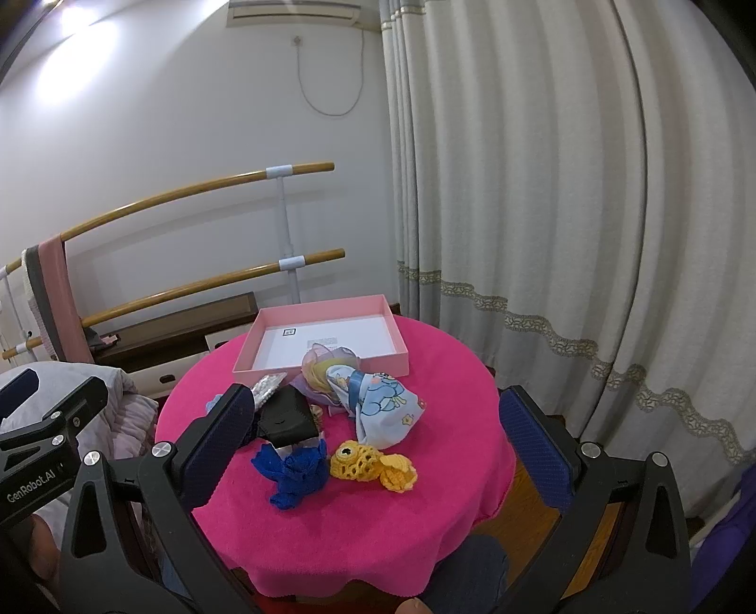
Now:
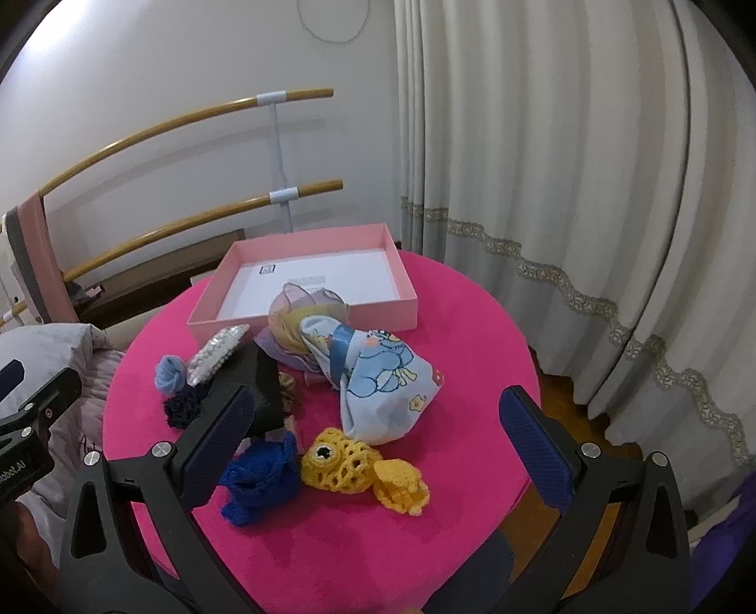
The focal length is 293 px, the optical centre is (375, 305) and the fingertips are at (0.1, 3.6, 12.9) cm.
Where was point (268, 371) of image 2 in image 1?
[303, 403]
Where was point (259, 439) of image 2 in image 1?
[301, 445]
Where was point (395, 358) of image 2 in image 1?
[391, 390]
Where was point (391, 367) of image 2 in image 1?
[389, 396]
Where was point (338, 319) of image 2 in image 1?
[353, 367]
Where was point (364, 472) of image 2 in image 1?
[373, 463]
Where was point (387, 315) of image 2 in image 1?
[387, 364]
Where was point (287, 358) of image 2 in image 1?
[316, 396]
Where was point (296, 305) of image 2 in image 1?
[321, 358]
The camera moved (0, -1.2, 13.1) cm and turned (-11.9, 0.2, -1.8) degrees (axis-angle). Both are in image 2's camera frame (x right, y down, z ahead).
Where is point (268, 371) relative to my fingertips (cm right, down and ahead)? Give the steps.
Same point in image 1: (303, 403)
Lens distortion: small
Without the rotation = (303, 403) rotated by (11.9, -0.2, 1.8) degrees = (303, 337)
Disparity in x = 303 - 268 = 35 px
Pixels from centre = 303 - 375 = -72 px
Depth = (focal length · move right - pixels from centre · move ahead) / disparity = (293 · 0 - (-72) · 13.1) / 35 = (0 - (-943.2)) / 35 = 943.2 / 35 = 26.9 cm
Right of the camera ≈ -10.5 cm
Down from the camera ≈ 6.5 cm
From the fingertips = (right, down, depth) - fingertips = (-10.5, 6.5, 26.9) - (0.1, 3.6, 12.9) = (-10.6, 2.9, 14.0) cm
Between the fingers? no
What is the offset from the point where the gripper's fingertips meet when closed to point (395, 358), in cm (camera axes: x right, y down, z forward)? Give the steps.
Same point in image 1: (391, 390)
Lens distortion: too large to triangulate
Estimated depth ≈ 23.8 cm
Right of the camera = (x - centre x) · depth / focal length = (395 - 375) · 23.8 / 293 = 1.6 cm
Down from the camera = (y - centre y) · depth / focal length = (358 - 305) · 23.8 / 293 = 4.3 cm
From the fingertips = (right, down, depth) - fingertips = (1.6, 4.3, 23.8) - (0.1, 3.6, 12.9) = (1.5, 0.7, 10.9) cm
Between the fingers? no
